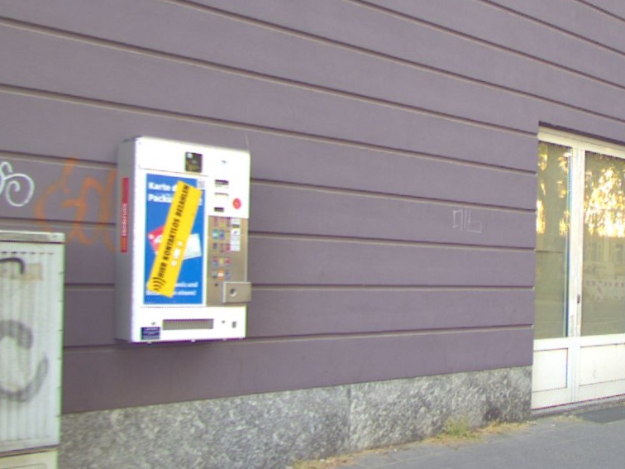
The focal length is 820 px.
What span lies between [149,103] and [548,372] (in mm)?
4299

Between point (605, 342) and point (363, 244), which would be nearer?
point (363, 244)

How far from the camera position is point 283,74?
522cm

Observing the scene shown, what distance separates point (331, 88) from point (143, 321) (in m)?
2.06

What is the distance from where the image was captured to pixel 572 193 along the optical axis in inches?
290

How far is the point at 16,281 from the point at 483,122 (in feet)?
12.5

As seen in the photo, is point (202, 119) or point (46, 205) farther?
point (202, 119)

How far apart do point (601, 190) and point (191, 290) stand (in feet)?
15.8

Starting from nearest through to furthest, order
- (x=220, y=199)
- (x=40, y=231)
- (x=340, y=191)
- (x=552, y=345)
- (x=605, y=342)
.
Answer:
(x=40, y=231) → (x=220, y=199) → (x=340, y=191) → (x=552, y=345) → (x=605, y=342)

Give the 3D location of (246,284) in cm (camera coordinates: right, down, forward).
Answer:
(-36, 27, 465)

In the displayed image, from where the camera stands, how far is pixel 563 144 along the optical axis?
7.35 metres

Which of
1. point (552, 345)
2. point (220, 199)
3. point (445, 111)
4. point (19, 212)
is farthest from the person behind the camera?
point (552, 345)

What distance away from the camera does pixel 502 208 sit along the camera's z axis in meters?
6.52

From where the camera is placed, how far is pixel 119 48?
4.55m

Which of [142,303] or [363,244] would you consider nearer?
[142,303]

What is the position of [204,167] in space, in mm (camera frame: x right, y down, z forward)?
(-563, -342, 4469)

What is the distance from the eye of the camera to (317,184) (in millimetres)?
5385

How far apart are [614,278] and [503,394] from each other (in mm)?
2133

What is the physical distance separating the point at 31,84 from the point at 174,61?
0.81 metres

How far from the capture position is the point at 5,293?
383cm

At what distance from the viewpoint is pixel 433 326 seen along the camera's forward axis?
19.8ft

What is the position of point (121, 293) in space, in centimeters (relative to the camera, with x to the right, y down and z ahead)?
(-101, 31, 452)

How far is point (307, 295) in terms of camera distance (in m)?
5.30
